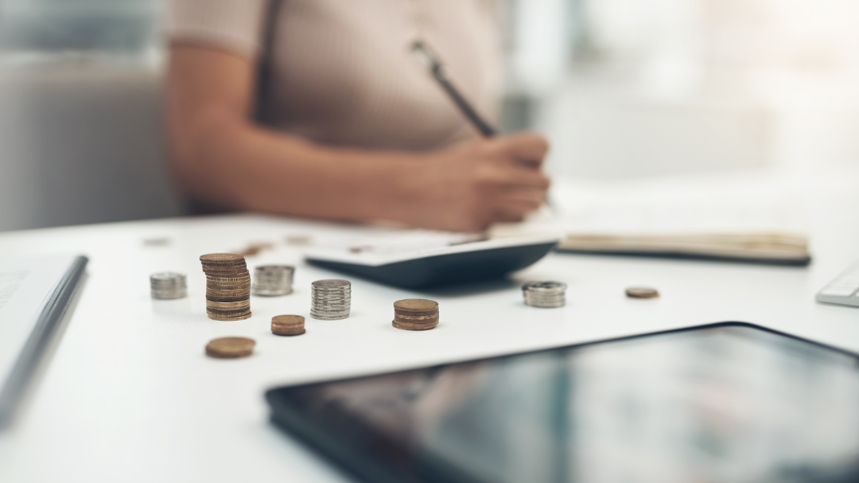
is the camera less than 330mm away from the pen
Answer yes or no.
No

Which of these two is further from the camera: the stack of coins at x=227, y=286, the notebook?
notebook

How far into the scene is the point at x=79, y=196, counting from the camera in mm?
1015

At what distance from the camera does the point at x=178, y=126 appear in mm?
910

